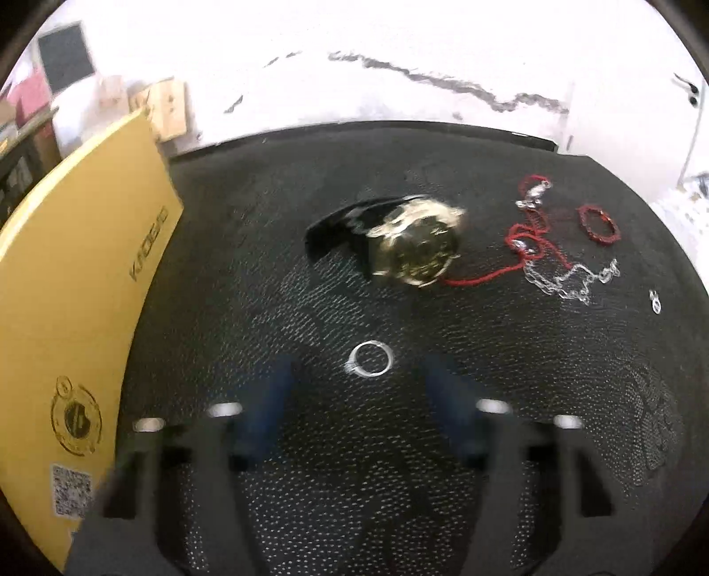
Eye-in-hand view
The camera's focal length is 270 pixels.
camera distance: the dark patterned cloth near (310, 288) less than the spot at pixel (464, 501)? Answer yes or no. no
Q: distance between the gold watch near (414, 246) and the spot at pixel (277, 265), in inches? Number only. 3.3
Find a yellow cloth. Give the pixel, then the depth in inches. not in this picture
